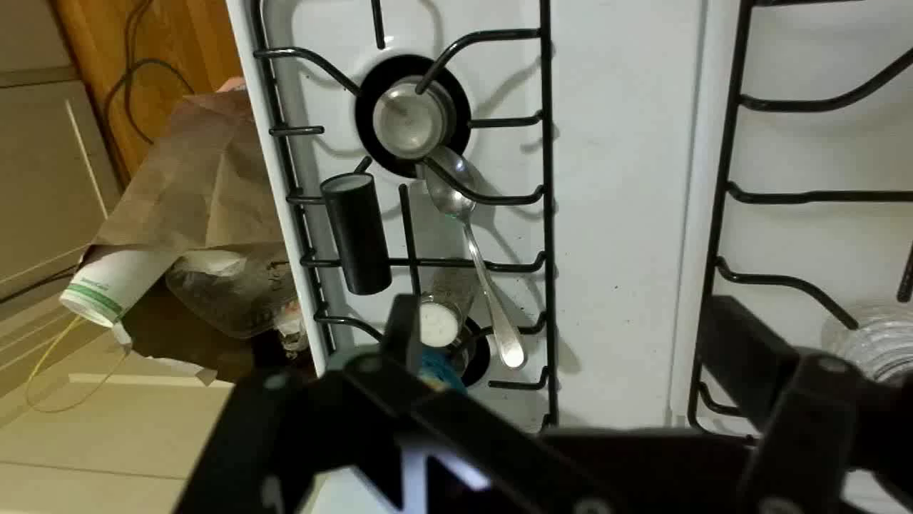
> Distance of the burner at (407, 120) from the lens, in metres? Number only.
0.426
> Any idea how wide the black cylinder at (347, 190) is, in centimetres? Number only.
3.7
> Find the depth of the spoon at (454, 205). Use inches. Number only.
17.2
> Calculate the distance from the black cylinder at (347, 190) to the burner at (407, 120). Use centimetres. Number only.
8.6
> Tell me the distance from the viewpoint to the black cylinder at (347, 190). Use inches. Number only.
15.1
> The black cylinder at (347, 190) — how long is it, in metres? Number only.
0.098
